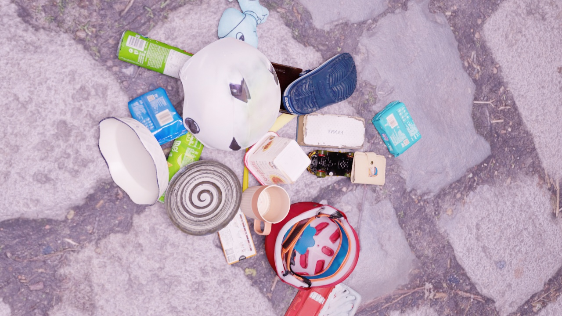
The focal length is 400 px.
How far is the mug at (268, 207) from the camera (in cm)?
93.1
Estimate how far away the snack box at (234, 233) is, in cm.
98.7
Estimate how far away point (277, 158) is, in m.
0.890
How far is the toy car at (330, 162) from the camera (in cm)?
104.4
